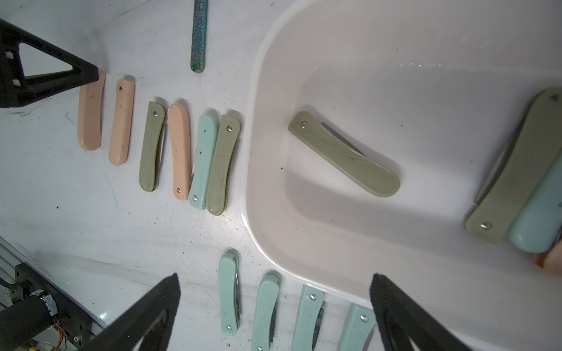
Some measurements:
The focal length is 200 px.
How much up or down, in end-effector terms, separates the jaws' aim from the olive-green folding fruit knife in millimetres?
27 mm up

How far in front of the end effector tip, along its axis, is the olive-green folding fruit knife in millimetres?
97 mm

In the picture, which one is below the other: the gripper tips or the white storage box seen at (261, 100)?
the gripper tips

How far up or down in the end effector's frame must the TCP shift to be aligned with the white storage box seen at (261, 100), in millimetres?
71 mm up

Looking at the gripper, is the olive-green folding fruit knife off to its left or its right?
right

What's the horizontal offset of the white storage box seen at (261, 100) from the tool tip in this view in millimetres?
10 mm left

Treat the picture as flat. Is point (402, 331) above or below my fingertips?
below

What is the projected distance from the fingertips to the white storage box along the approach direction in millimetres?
78 mm

